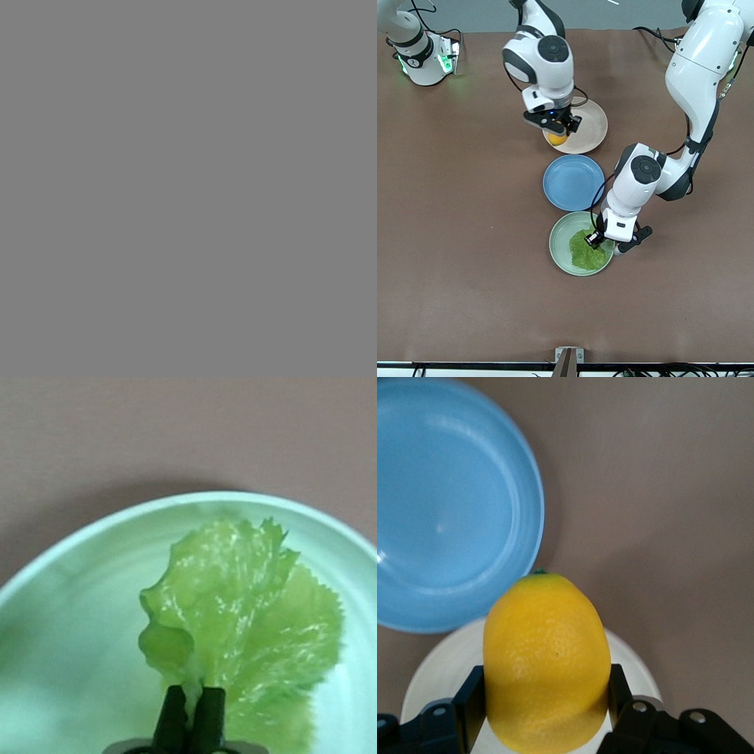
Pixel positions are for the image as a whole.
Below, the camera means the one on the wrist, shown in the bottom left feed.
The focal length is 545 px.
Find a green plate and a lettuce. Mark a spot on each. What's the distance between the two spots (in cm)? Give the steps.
Green plate: pixel (28, 667), depth ≈ 17.6 cm
Lettuce: pixel (245, 627), depth ≈ 18.3 cm
Offset across the image ≈ 7.2 cm
Depth offset = 18.3 - 17.6 = 0.7 cm
Straight-line distance = √(offset across the image² + depth offset²) = √(7.2² + 0.7²) = 7.2 cm
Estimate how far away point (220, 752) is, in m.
0.120
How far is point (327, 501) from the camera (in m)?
0.228
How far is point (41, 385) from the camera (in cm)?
18.2
